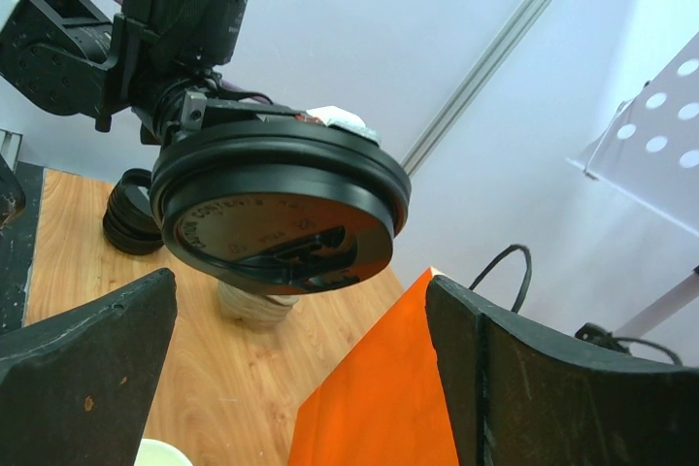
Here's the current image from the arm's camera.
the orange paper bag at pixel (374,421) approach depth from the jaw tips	2 cm.
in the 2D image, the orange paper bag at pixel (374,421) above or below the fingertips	Below.
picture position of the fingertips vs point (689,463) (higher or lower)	Higher.
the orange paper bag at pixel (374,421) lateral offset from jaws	Right 5 cm.
